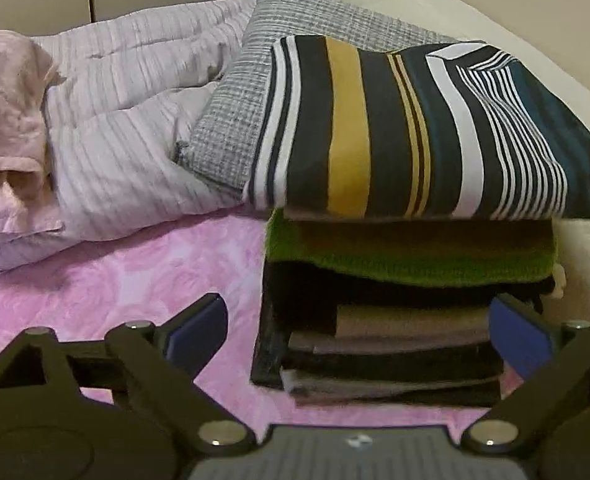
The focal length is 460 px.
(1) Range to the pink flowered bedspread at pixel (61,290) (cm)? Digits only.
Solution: 65.1
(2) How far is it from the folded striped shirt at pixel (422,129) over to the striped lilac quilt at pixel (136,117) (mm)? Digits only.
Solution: 575
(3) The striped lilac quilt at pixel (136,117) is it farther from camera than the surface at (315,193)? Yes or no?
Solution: yes
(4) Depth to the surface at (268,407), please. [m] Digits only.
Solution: 0.561
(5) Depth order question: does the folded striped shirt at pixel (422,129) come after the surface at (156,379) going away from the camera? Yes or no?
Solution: yes
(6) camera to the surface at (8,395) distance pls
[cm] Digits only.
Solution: 6.7
